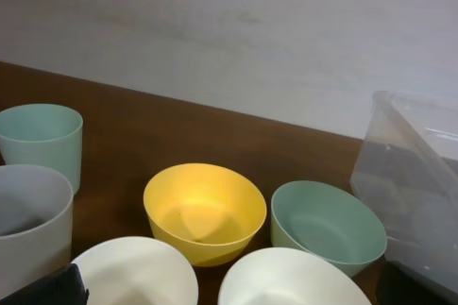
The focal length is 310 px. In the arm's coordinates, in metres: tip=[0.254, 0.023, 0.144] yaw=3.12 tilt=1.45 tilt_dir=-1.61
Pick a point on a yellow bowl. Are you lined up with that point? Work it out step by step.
Yellow bowl: at (205, 203)
Where the gripper would land, going straight down: below the image
Gap right in the image ~ -0.006 m
Gap up in the image ~ 0.219 m
Image right, in the arm's axes = (cos(yaw), sin(yaw)) = (cos(3.12), sin(3.12)) = (-1.000, 0.022)
Image up, in the arm's axes = (-sin(yaw), cos(yaw)) = (-0.022, -1.000)
Move = gap right * image right + gap up * image up = -0.006 * (-1.000, 0.022) + 0.219 * (-0.022, -1.000) = (0.001, -0.219) m
Goal = tip + move = (0.254, 0.023) + (0.001, -0.219) = (0.255, -0.196) m
Length of the move = sqrt(0.001**2 + (-0.219)**2) = 0.219 m
Lined up (within 0.02 m)? 0.219 >= 0.02, so no
